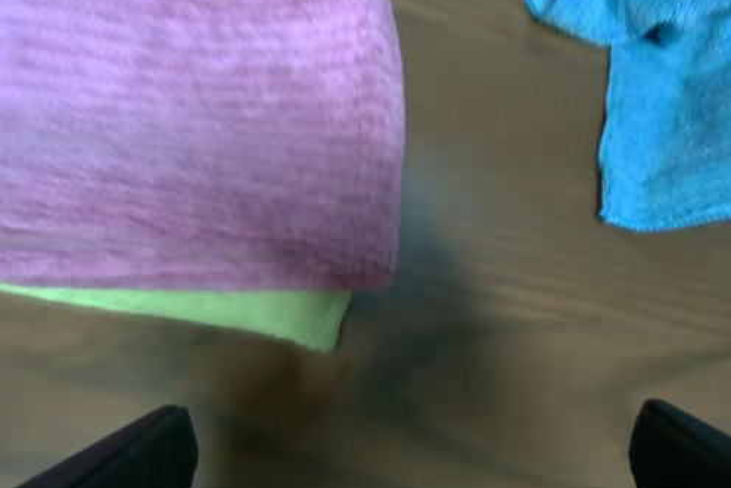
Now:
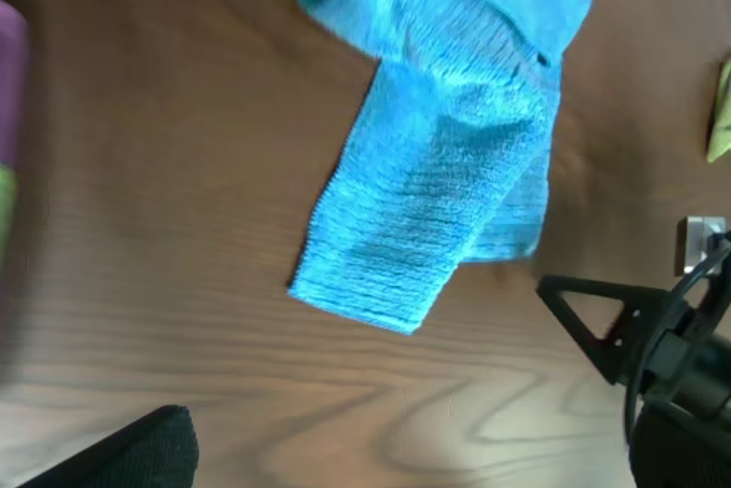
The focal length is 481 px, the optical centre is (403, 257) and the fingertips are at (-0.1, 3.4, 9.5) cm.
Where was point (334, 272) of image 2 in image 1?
[639, 198]
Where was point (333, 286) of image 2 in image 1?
[644, 209]
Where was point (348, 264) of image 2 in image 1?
[650, 189]
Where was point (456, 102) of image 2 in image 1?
[691, 63]
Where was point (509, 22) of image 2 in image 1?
out of view
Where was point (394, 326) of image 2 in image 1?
out of view
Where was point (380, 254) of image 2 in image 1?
[680, 167]
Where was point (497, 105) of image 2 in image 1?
out of view
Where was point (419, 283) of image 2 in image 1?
out of view
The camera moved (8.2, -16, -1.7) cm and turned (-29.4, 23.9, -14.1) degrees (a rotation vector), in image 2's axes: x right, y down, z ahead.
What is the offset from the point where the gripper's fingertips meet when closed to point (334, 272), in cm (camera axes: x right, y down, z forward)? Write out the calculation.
In image 1: (639, 198)
Lens distortion: small
With the camera's turn undone = (639, 198) rotated by (29.4, -23.9, 14.1) degrees = (480, -27)
Disparity in y = -27 - 272 = -299 px
Pixels from centre = -27 - 257 = -284 px
Depth = (focal length * move down - pixels from centre * move ahead) / disparity = (481 * (-16) - (-284) * (-1.7)) / (-299) = (-7696 - 482.8) / (-299) = -8178.8 / (-299) = 27.4 cm
Right of the camera = (x - centre x) * depth / focal length = (334 - 403) * 27.4 / 481 = -3.9 cm
Down from the camera = (y - centre y) * depth / focal length = (272 - 257) * 27.4 / 481 = 0.9 cm
Offset = (right, down, depth) - fingertips = (-3.9, 0.9, 27.4) - (-0.1, 3.4, 9.5) = (-3.8, -2.5, 17.9) cm
Between the fingers? no
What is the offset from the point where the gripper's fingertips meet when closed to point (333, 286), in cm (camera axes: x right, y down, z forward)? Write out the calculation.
In image 1: (644, 209)
Lens distortion: small
With the camera's turn undone = (644, 209) rotated by (29.4, -23.9, 14.1) degrees = (480, -12)
Disparity in y = -12 - 286 = -298 px
Pixels from centre = -12 - 257 = -269 px
Depth = (focal length * move down - pixels from centre * move ahead) / disparity = (481 * (-16) - (-269) * (-1.7)) / (-298) = (-7696 - 457.3) / (-298) = -8153.3 / (-298) = 27.4 cm
Right of the camera = (x - centre x) * depth / focal length = (333 - 403) * 27.4 / 481 = -4.0 cm
Down from the camera = (y - centre y) * depth / focal length = (286 - 257) * 27.4 / 481 = 1.7 cm
Offset = (right, down, depth) - fingertips = (-4.0, 1.7, 27.4) - (-0.1, 3.4, 9.5) = (-3.9, -1.7, 17.9) cm
Between the fingers? no
